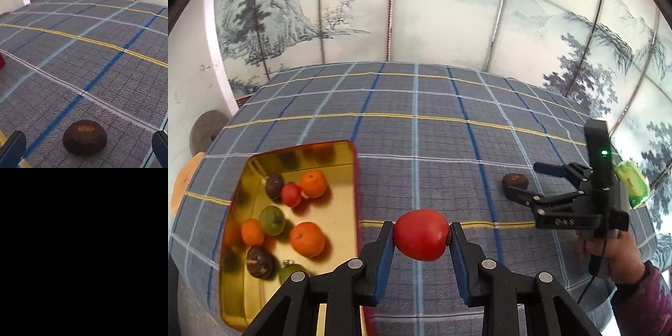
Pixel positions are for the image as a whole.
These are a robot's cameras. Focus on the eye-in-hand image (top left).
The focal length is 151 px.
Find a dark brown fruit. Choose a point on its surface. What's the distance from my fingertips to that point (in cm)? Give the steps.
Where the fingertips would meet: pixel (90, 129), depth ~ 12.9 cm
Dark brown fruit: pixel (85, 138), depth ~ 12.2 cm
Ahead = object depth - fingertip depth = 12.2 - 12.9 = -0.7 cm
Right of the fingertips ~ -0.4 cm
Down from the fingertips ~ 0.6 cm
Distance = sqrt(ahead**2 + right**2 + down**2) = sqrt((-0.7)**2 + (-0.4)**2 + 0.6**2) = 1.0 cm
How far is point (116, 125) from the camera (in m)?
0.154
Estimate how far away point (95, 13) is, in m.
0.389
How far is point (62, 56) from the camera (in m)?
0.255
